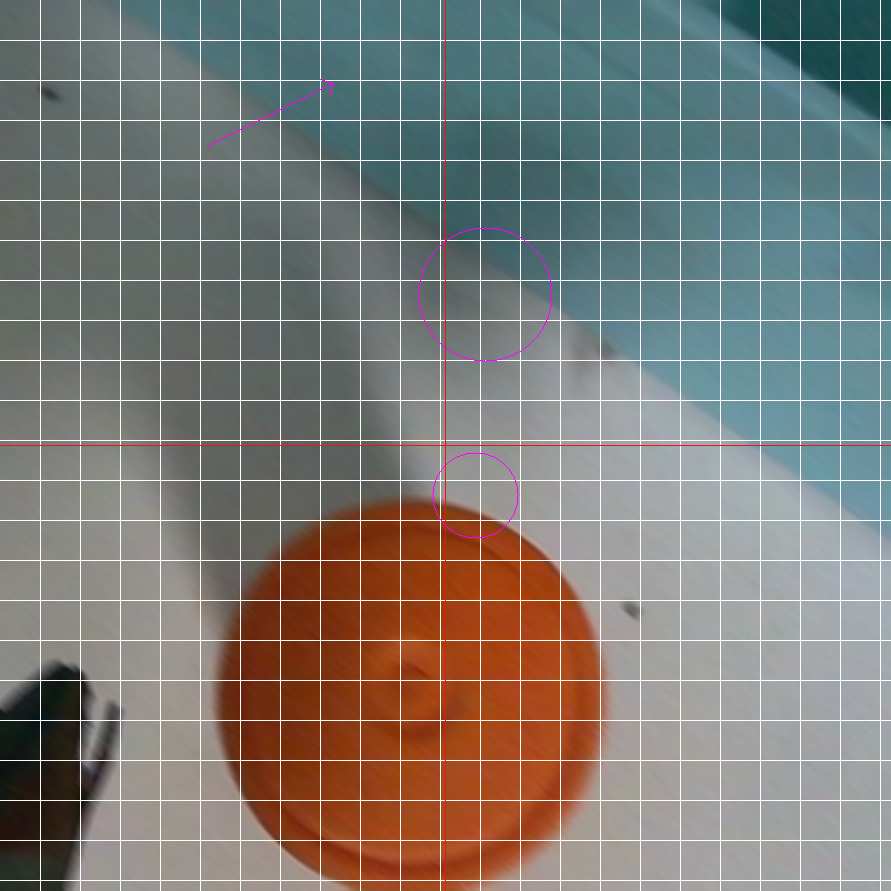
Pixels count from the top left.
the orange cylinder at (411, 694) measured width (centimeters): 4.4
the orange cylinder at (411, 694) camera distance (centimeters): 12.4
